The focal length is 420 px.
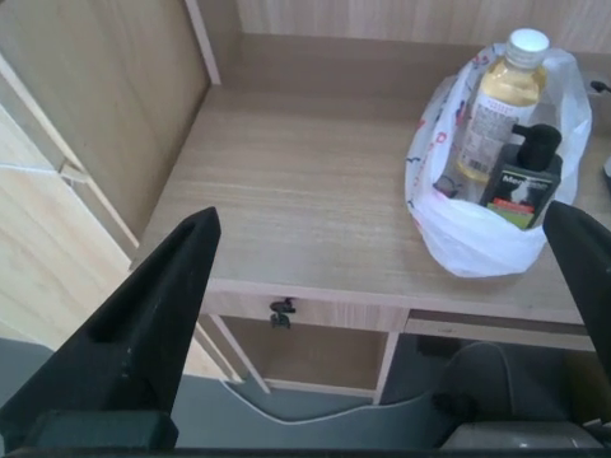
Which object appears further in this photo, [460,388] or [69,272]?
[460,388]

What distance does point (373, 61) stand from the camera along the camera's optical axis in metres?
0.662

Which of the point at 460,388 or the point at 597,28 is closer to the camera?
the point at 597,28

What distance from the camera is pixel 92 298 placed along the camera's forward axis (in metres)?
0.686

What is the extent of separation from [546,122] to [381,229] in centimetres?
27.4

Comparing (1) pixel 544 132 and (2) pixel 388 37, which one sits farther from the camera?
(2) pixel 388 37

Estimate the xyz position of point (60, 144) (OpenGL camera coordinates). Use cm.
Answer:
(-22.0, 7.6, -40.0)

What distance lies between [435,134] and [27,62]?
0.356 metres

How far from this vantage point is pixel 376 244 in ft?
1.529

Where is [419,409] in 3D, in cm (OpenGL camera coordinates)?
(27.4, -43.7, -100.2)

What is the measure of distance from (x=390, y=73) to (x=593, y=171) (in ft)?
1.035

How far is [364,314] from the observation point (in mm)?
516

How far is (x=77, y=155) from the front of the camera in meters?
0.415

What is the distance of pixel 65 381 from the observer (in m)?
0.076

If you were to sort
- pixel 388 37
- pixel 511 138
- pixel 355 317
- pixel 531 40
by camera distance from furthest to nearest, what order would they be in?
pixel 388 37, pixel 355 317, pixel 511 138, pixel 531 40

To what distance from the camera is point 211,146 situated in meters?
0.569

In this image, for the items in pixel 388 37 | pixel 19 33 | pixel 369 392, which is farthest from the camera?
pixel 369 392

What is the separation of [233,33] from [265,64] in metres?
0.067

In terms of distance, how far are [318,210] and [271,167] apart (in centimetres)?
9.2

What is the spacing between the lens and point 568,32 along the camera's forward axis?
62.1cm

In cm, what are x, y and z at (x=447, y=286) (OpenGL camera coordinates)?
(14.7, -6.1, -43.1)

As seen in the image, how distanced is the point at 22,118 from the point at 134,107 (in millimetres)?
138

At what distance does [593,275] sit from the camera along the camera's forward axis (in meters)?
0.099
